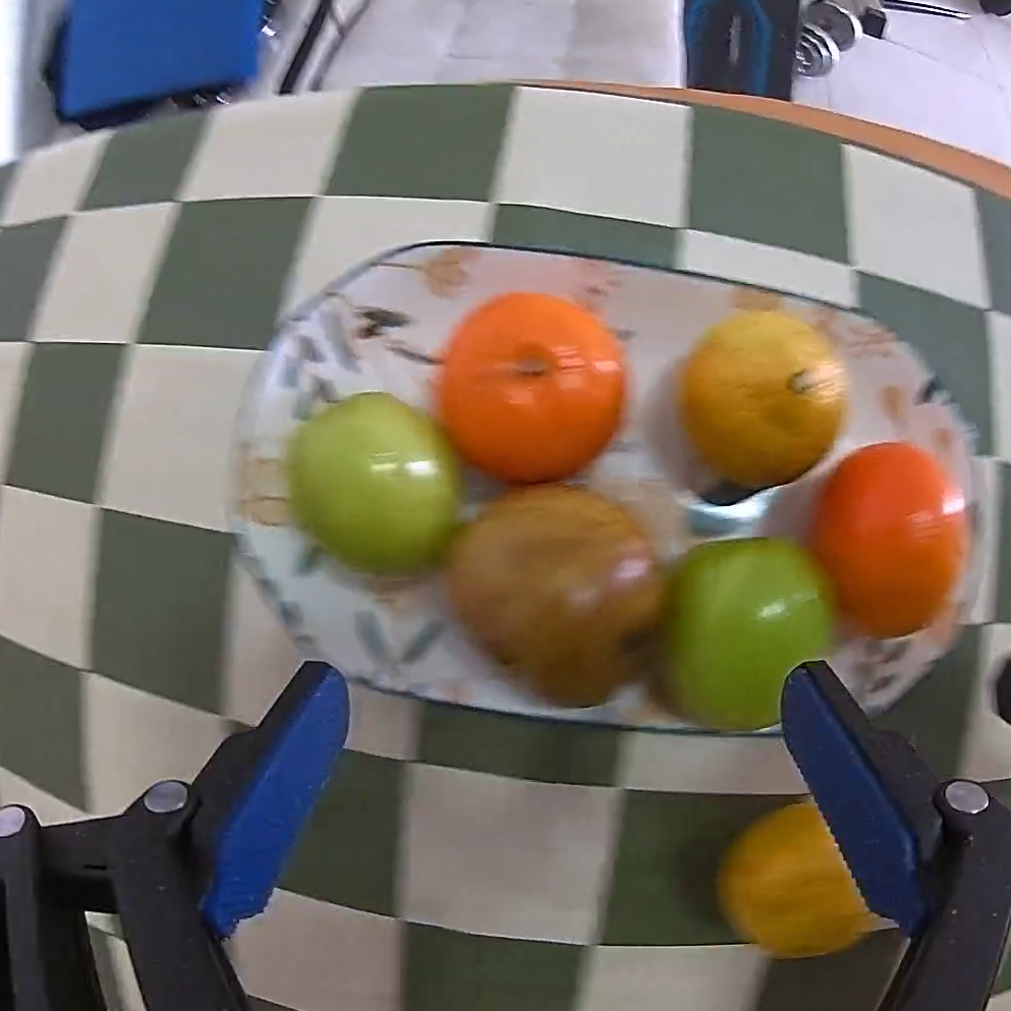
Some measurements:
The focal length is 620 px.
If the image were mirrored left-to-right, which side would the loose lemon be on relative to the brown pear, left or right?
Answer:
left
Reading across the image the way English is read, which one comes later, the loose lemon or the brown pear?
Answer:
the loose lemon
